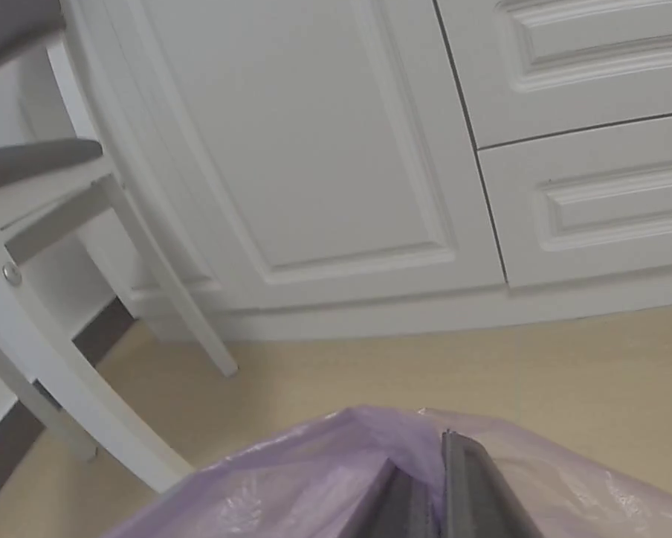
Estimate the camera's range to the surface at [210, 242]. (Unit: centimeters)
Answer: 60.5 centimeters or so.
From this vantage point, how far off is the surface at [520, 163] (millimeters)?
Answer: About 351 millimeters from the camera.
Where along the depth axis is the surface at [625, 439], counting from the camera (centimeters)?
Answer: Around 29.8 centimeters.
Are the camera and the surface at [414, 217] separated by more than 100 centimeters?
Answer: nope
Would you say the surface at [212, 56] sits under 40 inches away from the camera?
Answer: yep
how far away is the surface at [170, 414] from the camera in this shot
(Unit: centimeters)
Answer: It's 66.7 centimeters away.
